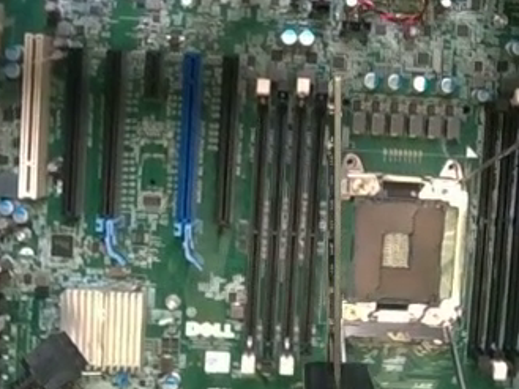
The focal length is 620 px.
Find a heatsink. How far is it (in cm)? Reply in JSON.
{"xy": [100, 318], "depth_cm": 33.5}
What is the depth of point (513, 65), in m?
0.344
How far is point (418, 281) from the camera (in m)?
0.346
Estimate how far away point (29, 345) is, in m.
0.342
